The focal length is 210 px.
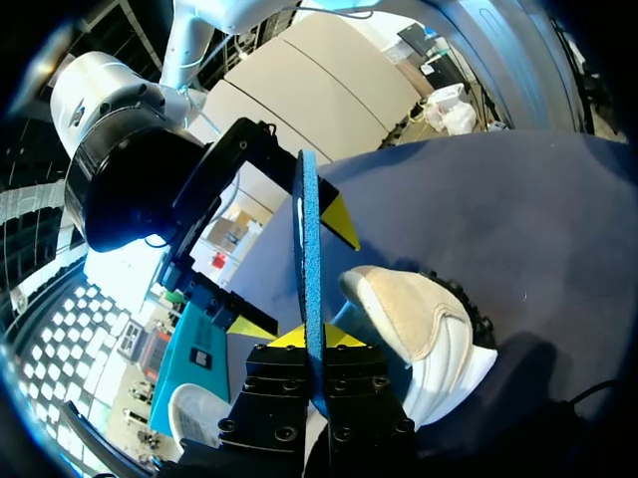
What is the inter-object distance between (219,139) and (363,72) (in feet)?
8.68

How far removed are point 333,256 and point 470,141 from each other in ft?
0.96

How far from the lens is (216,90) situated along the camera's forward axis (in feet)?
4.85

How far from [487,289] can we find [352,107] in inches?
94.75

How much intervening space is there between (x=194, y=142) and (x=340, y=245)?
0.29 meters

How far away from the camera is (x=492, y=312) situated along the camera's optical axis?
4.54 inches

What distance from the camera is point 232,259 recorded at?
170.2 cm

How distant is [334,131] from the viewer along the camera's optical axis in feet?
6.59

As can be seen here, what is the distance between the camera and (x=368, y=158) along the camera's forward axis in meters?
0.47

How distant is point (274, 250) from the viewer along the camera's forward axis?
2.032 ft

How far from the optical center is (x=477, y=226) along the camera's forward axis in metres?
0.17

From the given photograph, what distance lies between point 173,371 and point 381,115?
2729 millimetres

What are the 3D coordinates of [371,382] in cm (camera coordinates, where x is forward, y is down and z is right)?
(5.8, 4.7, 1.8)

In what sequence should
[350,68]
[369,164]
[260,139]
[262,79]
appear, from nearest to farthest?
[260,139] → [369,164] → [262,79] → [350,68]

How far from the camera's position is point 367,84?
187.7cm

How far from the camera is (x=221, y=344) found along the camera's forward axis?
489 mm

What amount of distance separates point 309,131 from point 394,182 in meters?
1.92

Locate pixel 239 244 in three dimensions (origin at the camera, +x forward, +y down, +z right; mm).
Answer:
(1687, 4, -651)

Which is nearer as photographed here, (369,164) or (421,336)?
(421,336)

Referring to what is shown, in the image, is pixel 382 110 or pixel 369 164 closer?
pixel 369 164

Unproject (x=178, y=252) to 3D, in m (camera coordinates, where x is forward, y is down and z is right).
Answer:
(0.126, 0.006, -0.098)

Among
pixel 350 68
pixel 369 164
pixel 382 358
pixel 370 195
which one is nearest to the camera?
pixel 382 358

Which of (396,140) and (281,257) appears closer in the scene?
(281,257)
